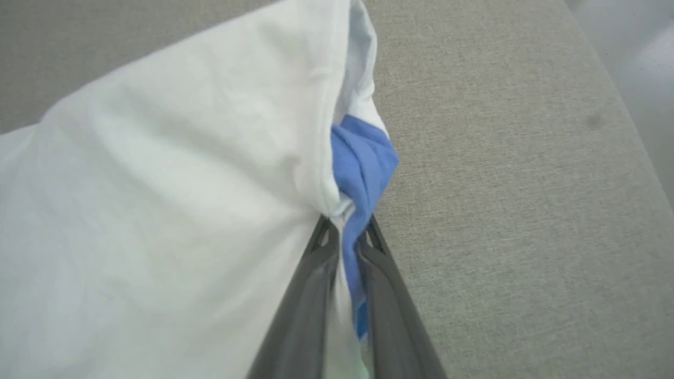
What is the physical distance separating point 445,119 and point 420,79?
3.3 cm

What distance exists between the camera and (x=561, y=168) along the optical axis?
160 mm

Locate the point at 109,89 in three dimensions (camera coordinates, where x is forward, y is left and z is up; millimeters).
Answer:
(158, 141, 62)

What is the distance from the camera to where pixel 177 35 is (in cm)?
18.2

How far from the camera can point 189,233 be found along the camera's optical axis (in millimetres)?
149

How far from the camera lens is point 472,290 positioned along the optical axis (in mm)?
142

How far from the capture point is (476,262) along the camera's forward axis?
145 mm

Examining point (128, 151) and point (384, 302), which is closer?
point (384, 302)

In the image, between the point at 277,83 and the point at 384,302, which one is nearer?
the point at 384,302

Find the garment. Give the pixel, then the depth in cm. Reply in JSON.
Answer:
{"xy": [156, 211], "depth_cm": 15.2}

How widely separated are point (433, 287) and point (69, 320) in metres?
0.20

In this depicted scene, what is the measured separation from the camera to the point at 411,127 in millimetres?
165

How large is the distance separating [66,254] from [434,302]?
0.692 feet

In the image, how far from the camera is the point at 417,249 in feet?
0.48

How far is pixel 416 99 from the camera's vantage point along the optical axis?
0.17 m

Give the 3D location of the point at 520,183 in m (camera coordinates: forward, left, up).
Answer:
(0.157, -0.111, 0.003)

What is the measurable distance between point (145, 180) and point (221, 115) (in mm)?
59

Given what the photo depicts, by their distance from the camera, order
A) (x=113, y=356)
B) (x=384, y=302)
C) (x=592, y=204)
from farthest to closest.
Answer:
(x=592, y=204), (x=113, y=356), (x=384, y=302)
